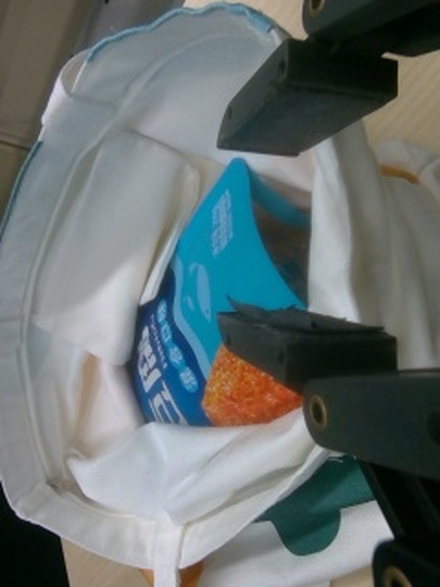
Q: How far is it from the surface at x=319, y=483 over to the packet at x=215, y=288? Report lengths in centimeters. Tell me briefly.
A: 10.6 centimeters
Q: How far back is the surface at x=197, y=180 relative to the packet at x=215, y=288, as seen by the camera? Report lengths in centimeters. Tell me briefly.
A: It's 6.2 centimeters farther away.
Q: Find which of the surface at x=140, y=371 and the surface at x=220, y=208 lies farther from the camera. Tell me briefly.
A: I'd go with the surface at x=140, y=371.
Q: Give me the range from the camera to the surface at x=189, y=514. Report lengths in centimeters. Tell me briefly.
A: Around 21.8 centimeters.
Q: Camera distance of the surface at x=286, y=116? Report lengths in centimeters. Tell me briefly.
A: Looks like 8.0 centimeters.
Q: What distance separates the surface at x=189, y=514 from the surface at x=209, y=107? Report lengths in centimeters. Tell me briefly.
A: 21.8 centimeters or so.
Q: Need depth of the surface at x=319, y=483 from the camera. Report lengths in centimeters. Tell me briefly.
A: Roughly 19.8 centimeters.
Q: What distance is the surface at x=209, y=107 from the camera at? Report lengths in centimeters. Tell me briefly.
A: Approximately 21.0 centimeters.
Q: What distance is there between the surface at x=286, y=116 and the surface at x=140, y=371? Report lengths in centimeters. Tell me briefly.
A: About 23.2 centimeters.
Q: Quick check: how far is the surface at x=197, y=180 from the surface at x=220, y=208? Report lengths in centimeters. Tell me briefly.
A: Straight line: 5.9 centimeters.
